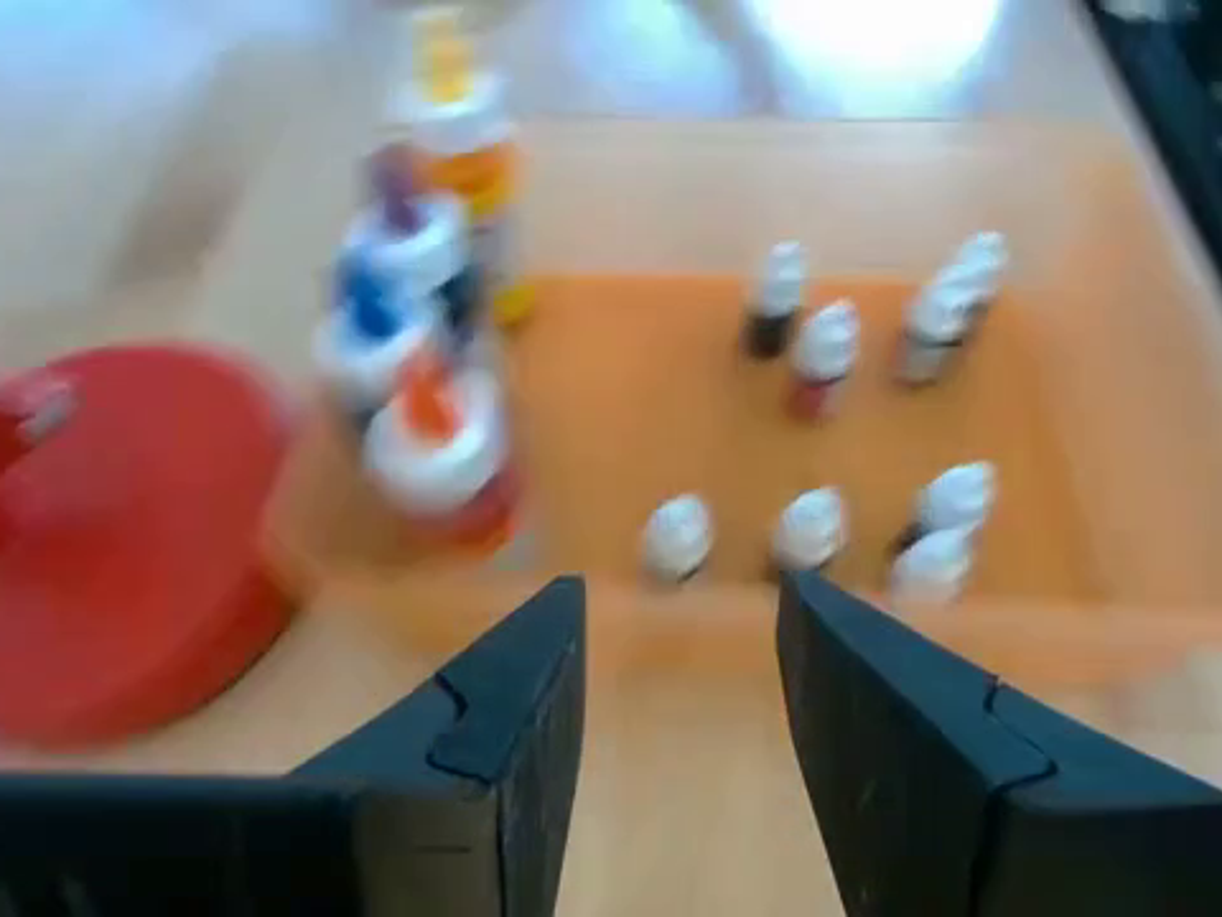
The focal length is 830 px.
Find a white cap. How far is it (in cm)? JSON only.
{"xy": [810, 536], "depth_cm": 23.0}
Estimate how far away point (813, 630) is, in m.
0.09
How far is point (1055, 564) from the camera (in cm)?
26.6
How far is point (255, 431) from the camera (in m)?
0.28
